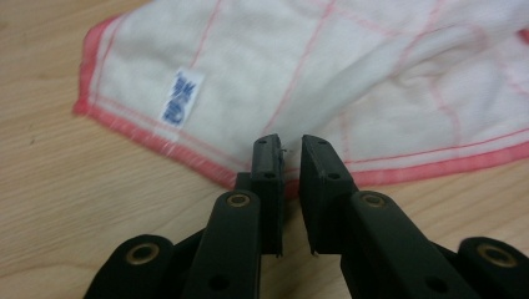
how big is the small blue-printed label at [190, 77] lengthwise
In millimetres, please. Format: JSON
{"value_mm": 26}
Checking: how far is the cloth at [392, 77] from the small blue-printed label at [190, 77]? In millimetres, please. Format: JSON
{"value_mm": 92}
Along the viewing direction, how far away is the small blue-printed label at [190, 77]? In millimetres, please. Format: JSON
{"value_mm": 124}
